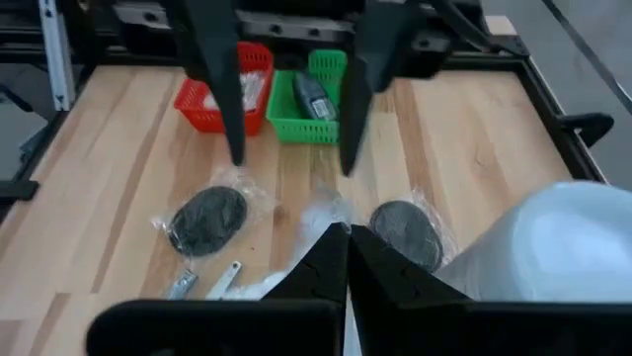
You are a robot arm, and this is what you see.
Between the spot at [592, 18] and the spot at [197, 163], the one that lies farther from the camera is the spot at [592, 18].
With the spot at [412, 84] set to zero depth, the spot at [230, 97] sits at -39.9 centimeters.
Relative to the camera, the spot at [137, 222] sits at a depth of 38.0 centimeters.
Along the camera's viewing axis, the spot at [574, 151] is 44.4 centimeters out.
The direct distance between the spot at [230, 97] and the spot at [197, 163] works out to 32.2 centimeters.
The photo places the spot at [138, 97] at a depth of 49.8 centimeters.
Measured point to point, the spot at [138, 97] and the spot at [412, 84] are 44.1 centimeters apart.
